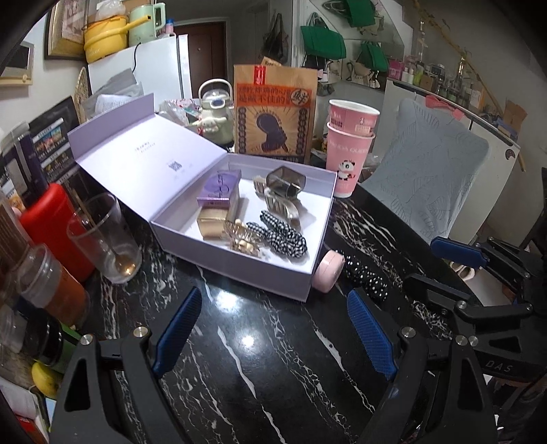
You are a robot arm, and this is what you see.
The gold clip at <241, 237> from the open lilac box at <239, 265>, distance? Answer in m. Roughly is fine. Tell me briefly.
It comes to 0.04 m.

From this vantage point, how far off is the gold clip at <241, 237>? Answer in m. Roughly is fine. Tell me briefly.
That's 0.26 m.

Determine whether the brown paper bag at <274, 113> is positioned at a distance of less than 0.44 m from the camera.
Yes.

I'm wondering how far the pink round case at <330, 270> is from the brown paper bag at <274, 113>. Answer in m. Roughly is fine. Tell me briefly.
Around 0.30 m.

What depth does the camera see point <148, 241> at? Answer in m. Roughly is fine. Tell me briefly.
0.30 m, roughly.

